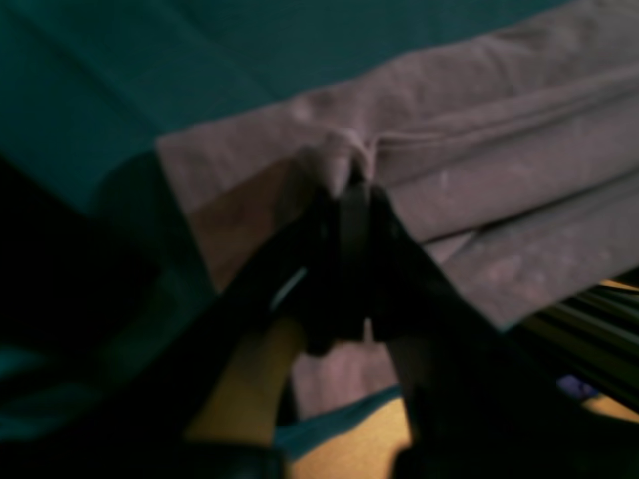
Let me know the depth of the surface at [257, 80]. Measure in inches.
About 5.4 in.
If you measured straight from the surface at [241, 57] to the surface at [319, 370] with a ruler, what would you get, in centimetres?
About 13.1 cm.
